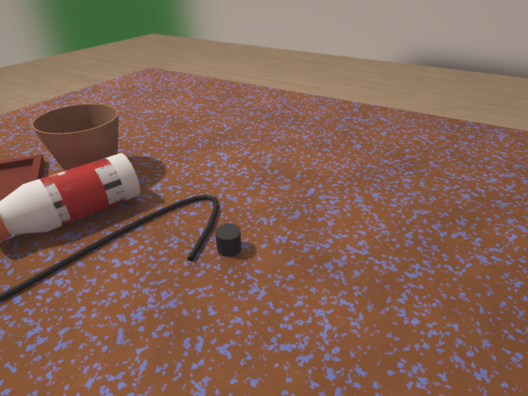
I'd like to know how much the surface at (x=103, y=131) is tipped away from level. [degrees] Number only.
79
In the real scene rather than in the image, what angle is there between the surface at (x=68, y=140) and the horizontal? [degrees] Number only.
78
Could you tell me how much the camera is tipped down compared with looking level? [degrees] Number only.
35
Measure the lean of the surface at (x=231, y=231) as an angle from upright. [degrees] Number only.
90
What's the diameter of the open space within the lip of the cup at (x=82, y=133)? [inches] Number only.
3
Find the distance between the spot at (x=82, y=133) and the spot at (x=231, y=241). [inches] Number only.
7
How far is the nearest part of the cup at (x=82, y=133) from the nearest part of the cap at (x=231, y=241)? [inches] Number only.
6
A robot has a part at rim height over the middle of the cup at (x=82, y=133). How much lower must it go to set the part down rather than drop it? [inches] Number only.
2
